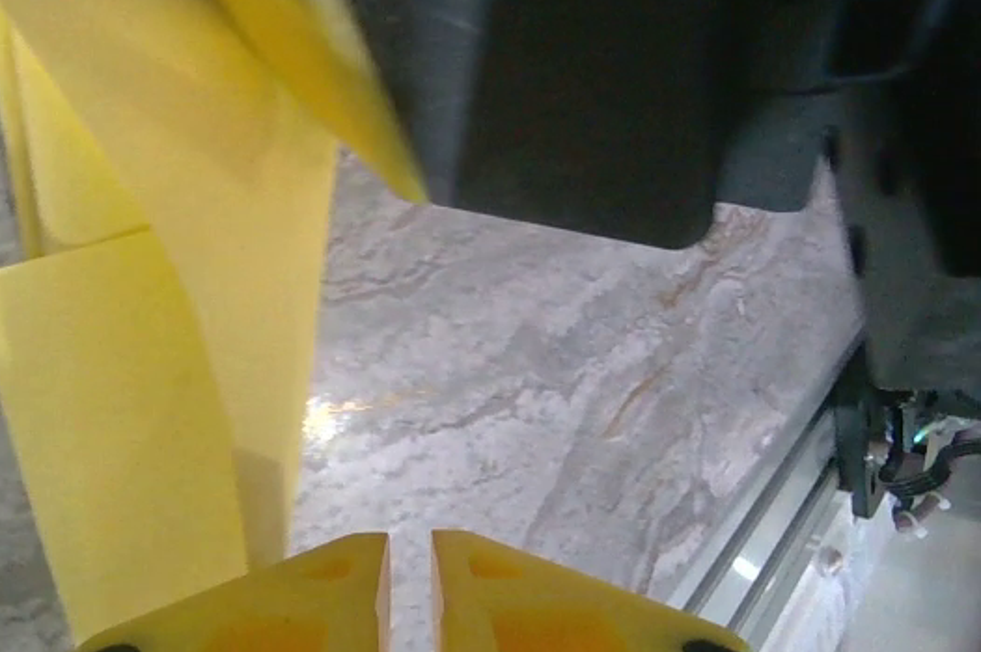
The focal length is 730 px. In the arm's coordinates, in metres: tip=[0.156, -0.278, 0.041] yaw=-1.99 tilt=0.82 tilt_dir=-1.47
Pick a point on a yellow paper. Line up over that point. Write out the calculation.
Yellow paper: at (112, 407)
Spot straight below the gripper: (286, 514)
Offset right in the image ≈ -0.027 m
Offset up in the image ≈ 0.021 m
Image right, in the arm's axes = (cos(yaw), sin(yaw)) = (cos(-1.99), sin(-1.99)) = (-0.407, -0.913)
Image up, in the arm's axes = (-sin(yaw), cos(yaw)) = (0.913, -0.407)
Move = offset right × image right + offset up × image up = -0.027 × (-0.407, -0.913) + 0.021 × (0.913, -0.407) = (0.030, 0.016) m
New position = tip + move = (0.156, -0.278) + (0.030, 0.016) = (0.186, -0.262) m
Distance to move = √(0.030² + 0.016²) = 0.034 m
Lined up to begin with (within 0.02 m)? 0.034 ≥ 0.02, so no
